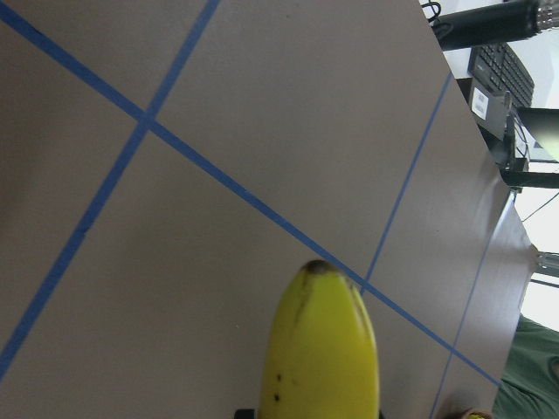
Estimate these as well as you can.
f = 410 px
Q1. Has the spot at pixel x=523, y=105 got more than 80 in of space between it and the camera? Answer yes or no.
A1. No

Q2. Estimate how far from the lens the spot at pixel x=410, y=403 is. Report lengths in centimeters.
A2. ~76.0 cm

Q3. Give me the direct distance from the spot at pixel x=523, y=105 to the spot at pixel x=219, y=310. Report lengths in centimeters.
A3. ~119.3 cm

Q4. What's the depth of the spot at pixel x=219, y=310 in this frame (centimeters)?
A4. ~42.2 cm

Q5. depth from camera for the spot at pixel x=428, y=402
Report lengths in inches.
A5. ~32.1 in

